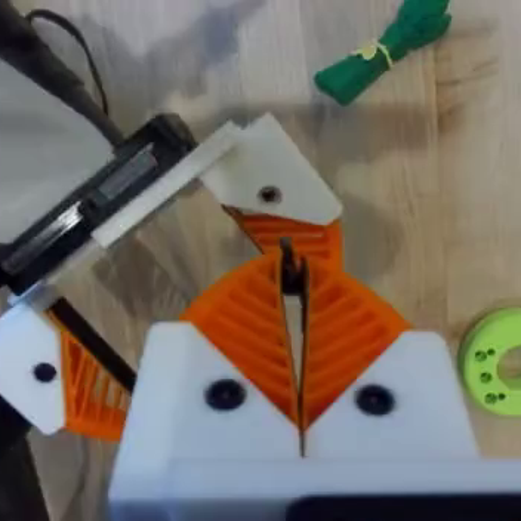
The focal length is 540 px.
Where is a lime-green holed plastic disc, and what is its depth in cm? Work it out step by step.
Position in the image: (511, 327)
Opposite edges: (517, 308), (517, 415)
Size in the image = 415 − 308 = 107 px
Actual size ≈ 8.9 cm
Depth = focal length × actual size ÷ size in the image = 540 × 8.9 ÷ 107 = 44.9 cm
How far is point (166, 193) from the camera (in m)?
0.21
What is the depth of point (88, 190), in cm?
20.8
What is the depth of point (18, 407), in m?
0.25
